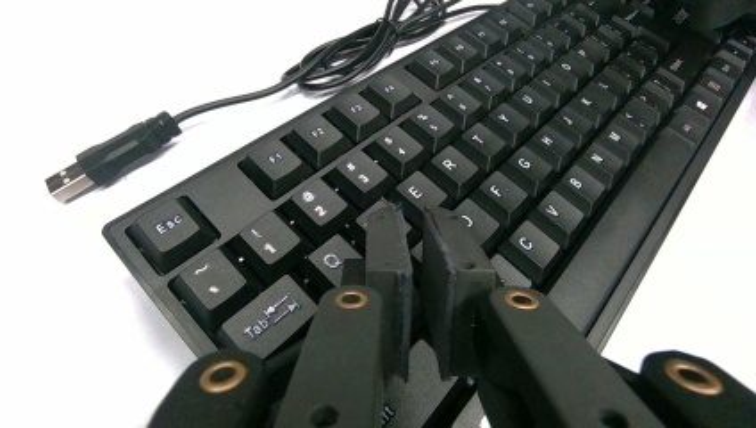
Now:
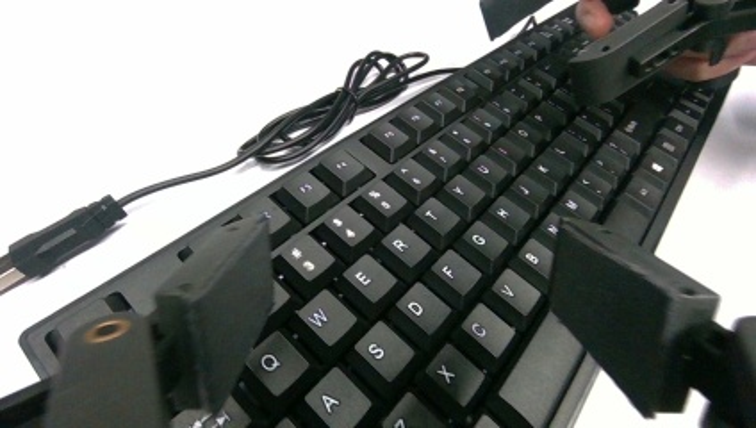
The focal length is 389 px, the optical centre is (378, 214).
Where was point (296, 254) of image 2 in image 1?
[351, 167]
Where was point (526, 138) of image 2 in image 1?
[570, 71]
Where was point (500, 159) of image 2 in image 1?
[543, 91]
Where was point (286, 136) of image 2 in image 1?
[327, 64]
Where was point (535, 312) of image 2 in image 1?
[578, 233]
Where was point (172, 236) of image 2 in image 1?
[228, 150]
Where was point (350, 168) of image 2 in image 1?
[397, 92]
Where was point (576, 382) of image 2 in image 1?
[617, 294]
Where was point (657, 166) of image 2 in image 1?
[701, 104]
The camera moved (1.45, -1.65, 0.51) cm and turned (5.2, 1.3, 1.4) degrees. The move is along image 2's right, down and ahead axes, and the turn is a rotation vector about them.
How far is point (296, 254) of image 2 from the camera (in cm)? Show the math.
In image 1: (351, 167)
Lens distortion: small
Corrected for the turn = (351, 167) rotated by (-5.2, -1.3, -1.4) degrees = (342, 203)
Disparity in y = 203 - 254 = -51 px
Pixels from centre = 203 - 214 = -11 px
Depth = (focal length × move down - pixels from centre × move ahead) / disparity = (389 × (-1.65) - (-11) × 0.51) / (-51) = (-641.85 - (-5.61)) / (-51) = -636.24 / (-51) = 12.5 cm
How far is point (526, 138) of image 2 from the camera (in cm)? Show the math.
In image 1: (570, 71)
Lens distortion: small
Corrected for the turn = (570, 71) rotated by (-5.2, -1.3, -1.4) degrees = (551, 107)
Disparity in y = 107 - 138 = -31 px
Pixels from centre = 107 - 214 = -107 px
Depth = (focal length × move down - pixels from centre × move ahead) / disparity = (389 × (-1.65) - (-107) × 0.51) / (-31) = (-641.85 - (-54.57)) / (-31) = -587.28 / (-31) = 18.9 cm
